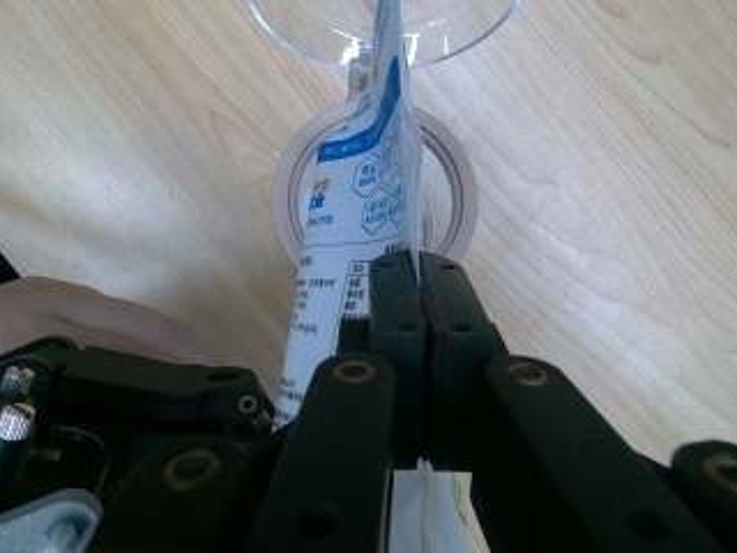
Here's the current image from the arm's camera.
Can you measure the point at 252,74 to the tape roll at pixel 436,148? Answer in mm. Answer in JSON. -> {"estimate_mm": 141}
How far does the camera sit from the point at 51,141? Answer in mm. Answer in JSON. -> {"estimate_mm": 276}
